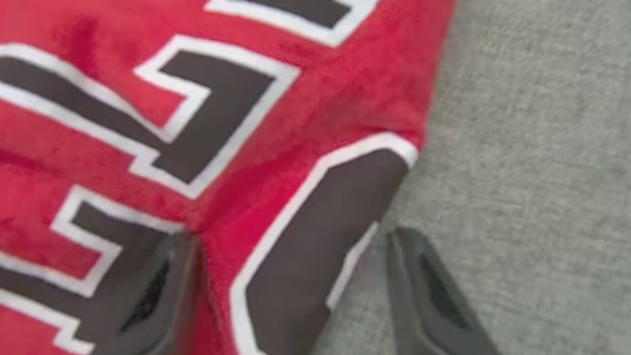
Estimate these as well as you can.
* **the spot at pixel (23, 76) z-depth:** 9.1 centimetres
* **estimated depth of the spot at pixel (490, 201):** 9.3 centimetres
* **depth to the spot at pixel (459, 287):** 8.8 centimetres
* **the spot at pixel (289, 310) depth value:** 8.9 centimetres
